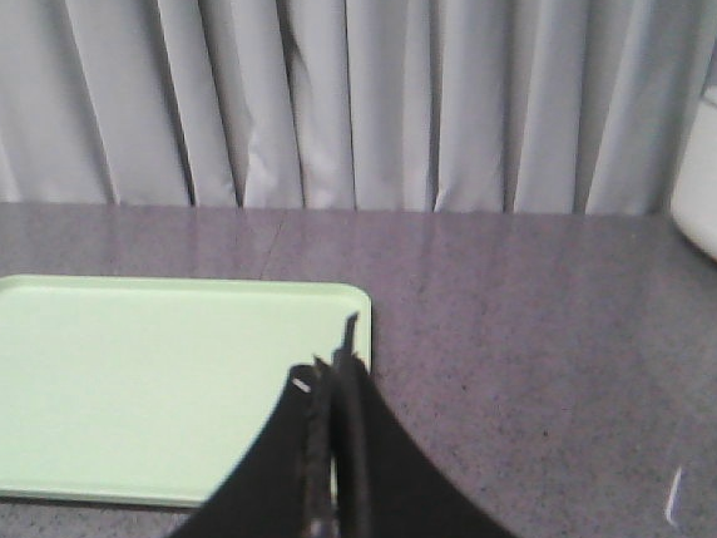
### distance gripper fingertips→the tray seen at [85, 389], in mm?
about 397 mm

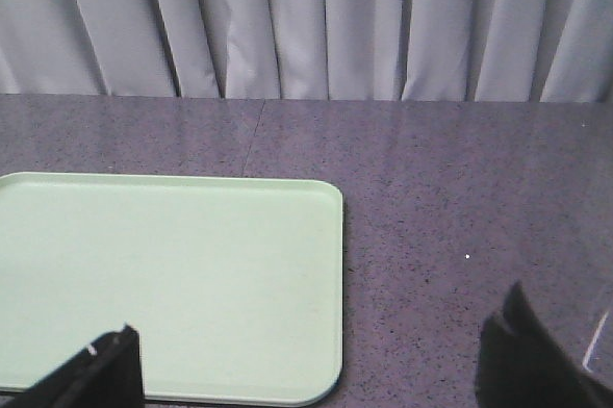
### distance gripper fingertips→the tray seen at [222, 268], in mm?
about 335 mm

